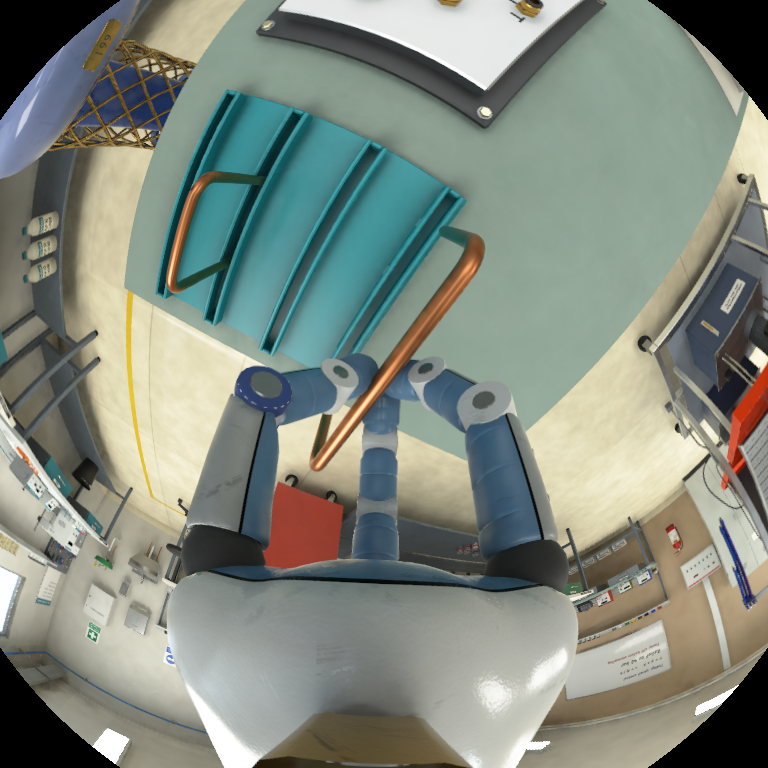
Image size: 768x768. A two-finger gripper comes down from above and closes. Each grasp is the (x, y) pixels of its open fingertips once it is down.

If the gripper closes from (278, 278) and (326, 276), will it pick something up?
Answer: Yes

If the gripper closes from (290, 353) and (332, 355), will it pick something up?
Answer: No

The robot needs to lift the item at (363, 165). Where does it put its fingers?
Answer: [[293, 244], [332, 265]]

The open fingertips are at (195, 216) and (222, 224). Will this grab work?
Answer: Yes

